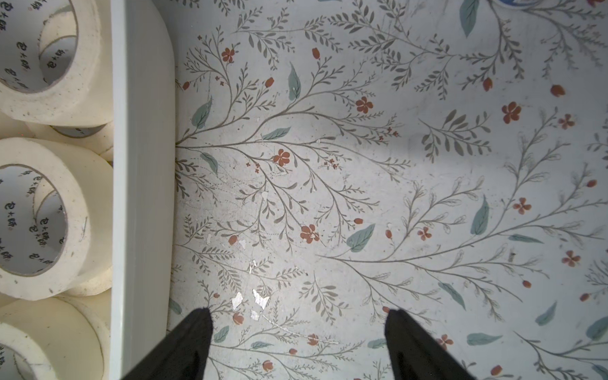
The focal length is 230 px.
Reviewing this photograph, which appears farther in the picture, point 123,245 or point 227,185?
point 227,185

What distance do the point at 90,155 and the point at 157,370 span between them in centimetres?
20.3

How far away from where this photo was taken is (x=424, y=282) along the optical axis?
0.23m

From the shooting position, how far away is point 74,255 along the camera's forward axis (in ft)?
0.56

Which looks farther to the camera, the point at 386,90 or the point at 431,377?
the point at 386,90

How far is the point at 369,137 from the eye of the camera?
0.22 meters

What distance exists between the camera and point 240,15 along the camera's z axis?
0.722ft

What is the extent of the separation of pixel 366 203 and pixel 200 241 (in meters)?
0.17

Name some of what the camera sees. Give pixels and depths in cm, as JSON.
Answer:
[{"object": "mat", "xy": [443, 167], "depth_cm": 21.6}]

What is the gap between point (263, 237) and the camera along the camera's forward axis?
0.23 m

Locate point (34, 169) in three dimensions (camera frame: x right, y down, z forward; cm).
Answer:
(-20.1, -1.4, 16.9)

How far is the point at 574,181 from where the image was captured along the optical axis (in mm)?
207

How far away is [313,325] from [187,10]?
31.9 centimetres

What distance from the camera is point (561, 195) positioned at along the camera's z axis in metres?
0.21

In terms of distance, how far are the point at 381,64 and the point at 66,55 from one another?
0.950 ft

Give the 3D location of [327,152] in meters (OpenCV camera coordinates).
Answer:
(0.022, -0.034, 0.223)

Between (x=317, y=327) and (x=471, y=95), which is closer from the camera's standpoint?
(x=471, y=95)

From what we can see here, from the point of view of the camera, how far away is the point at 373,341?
0.23 m
